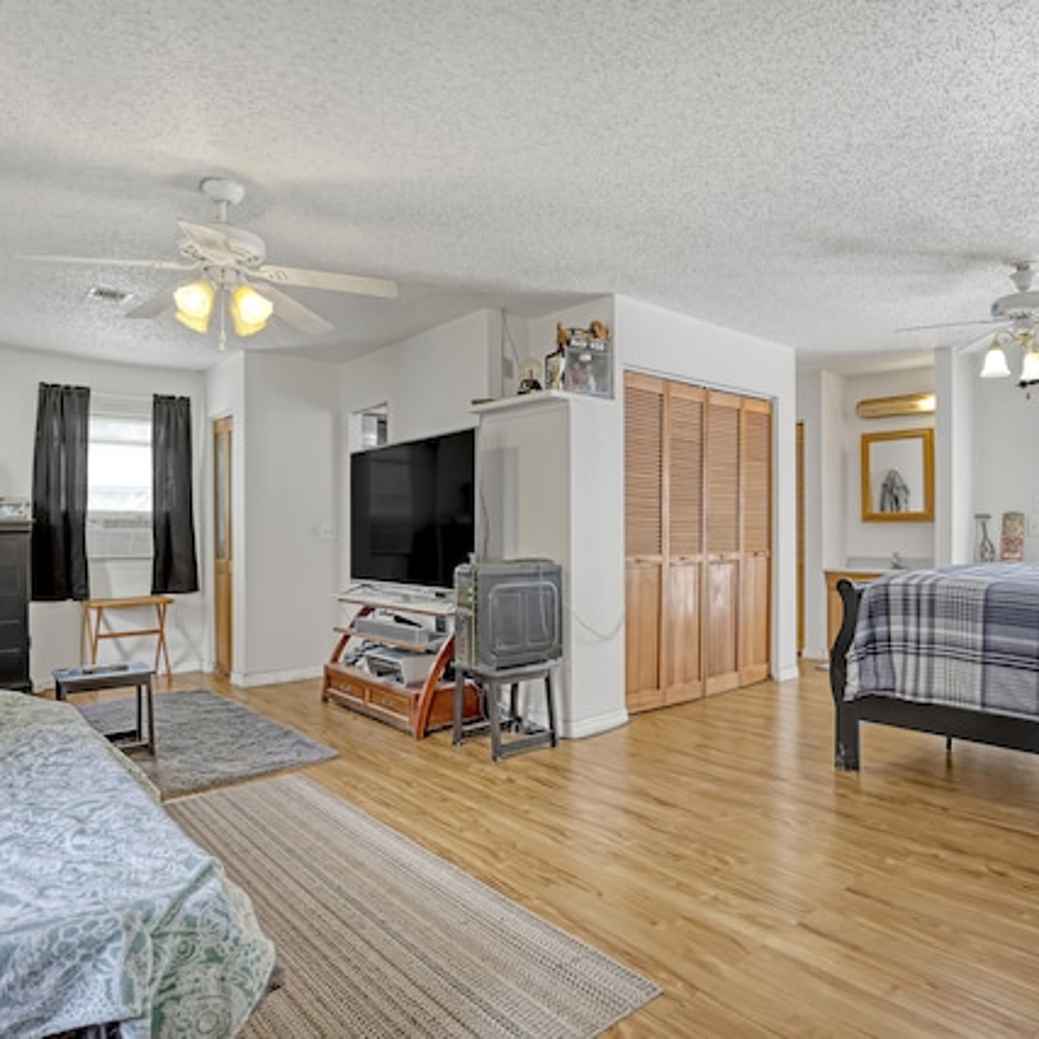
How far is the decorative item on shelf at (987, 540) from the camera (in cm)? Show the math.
Edge pixels: (984, 512), (987, 562)
Actual size ≈ 38.0 cm
Size in pixels = √((987 − 984)² + (562 − 512)²) = 50 px
Focal length ≈ 770 px
Depth = focal length × actual size / size in pixels = 770 × 38.0 / 50 = 585.2 cm
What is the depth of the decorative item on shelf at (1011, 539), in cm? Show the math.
Edge pixels: (1013, 511), (1011, 562)
Actual size ≈ 37.1 cm
Size in pixels = √((1013 − 1011)² + (562 − 511)²) = 51 px
Depth = focal length × actual size / size in pixels = 770 × 37.1 / 51 = 560.1 cm
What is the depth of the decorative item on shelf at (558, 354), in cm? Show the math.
Edge pixels: (558, 323), (553, 390)
Actual size ≈ 36.1 cm
Size in pixels = √((558 − 553)² + (390 − 323)²) = 67 px
Depth = focal length × actual size / size in pixels = 770 × 36.1 / 67 = 414.9 cm
